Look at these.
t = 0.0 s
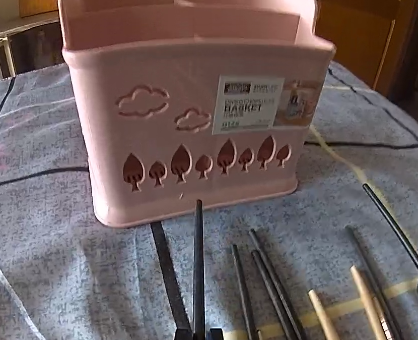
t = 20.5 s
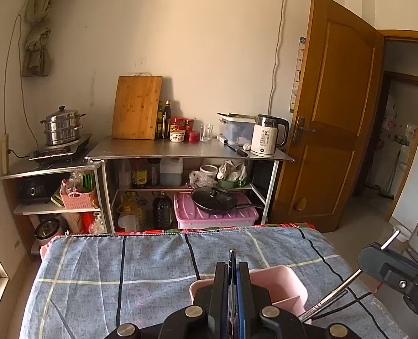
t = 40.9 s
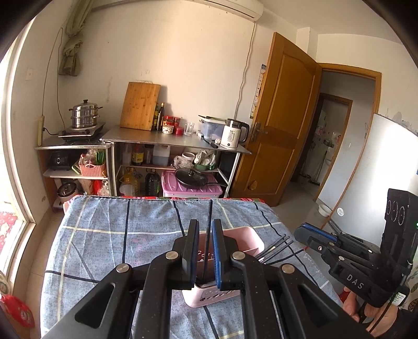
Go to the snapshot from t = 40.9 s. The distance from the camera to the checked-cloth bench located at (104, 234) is 0.36 m.
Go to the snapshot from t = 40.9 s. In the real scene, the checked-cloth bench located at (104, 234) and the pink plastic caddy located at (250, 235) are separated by 0.37 m, point to point.
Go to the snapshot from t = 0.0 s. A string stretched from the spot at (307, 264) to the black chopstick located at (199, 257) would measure 0.07 m.
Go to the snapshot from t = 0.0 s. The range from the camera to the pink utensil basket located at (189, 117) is 0.16 m.
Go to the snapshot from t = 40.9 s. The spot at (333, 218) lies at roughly 0.80 m from the camera.
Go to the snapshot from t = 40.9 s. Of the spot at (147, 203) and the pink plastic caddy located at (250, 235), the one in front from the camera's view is the pink plastic caddy located at (250, 235).
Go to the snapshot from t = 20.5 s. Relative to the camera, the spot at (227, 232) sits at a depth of 0.56 m.
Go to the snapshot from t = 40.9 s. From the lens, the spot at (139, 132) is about 1.21 m away.
